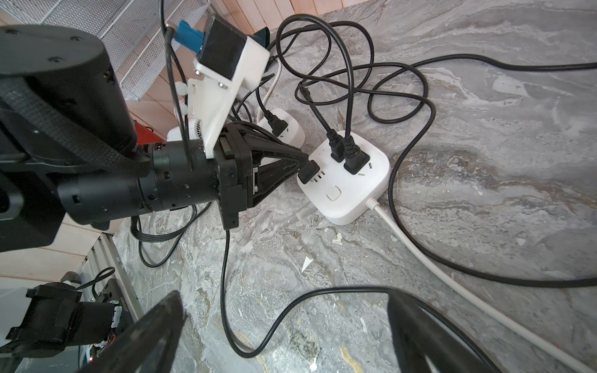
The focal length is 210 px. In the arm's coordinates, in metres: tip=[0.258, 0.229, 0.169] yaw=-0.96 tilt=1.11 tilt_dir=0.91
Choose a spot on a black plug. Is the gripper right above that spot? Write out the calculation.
Black plug: pixel (357, 158)
Going straight down, the gripper lands at: (367, 316)
Error right in the image ≈ 0.028 m (as if seen from straight overhead; perspective puts the point's pixel left of the landing spot)
Error up in the image ≈ 0.141 m
Image right, in the arm's axes = (cos(yaw), sin(yaw)) = (cos(-0.96), sin(-0.96)) = (0.574, -0.819)
Image up, in the arm's axes = (-sin(yaw), cos(yaw)) = (0.819, 0.574)
Move = error right × image right + error up × image up = 0.028 × (0.574, -0.819) + 0.141 × (0.819, 0.574) = (0.132, 0.058) m
Target = tip + move = (0.258, 0.229) + (0.132, 0.058) = (0.390, 0.287) m
Distance to move = √(0.132² + 0.058²) = 0.144 m
Lined up (within 0.02 m)? 0.144 ≥ 0.02, so no
